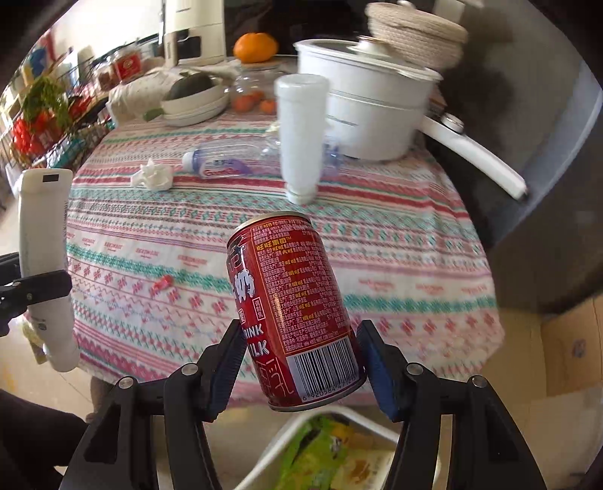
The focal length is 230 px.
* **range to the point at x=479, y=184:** 36.0 cm
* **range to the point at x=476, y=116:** 34.3 cm
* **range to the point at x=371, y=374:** 8.8 cm
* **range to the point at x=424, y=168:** 33.7 cm
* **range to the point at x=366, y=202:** 29.5 cm
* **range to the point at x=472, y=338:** 19.5 cm
